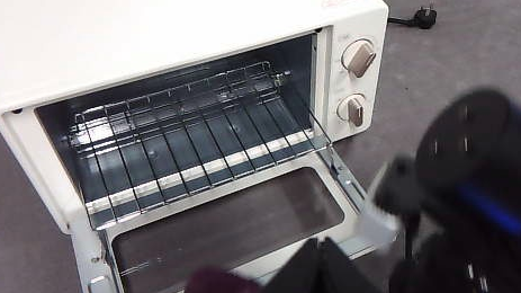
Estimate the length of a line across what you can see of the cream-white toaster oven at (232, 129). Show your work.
Physical span ≈ 35.9 cm
Opposite edges: (26, 172), (373, 101)
Span in pixels = √((373 − 26)² + (172 − 101)²) = 354 px
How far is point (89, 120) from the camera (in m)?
0.60
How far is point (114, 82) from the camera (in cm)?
42.3
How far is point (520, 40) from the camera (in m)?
0.82
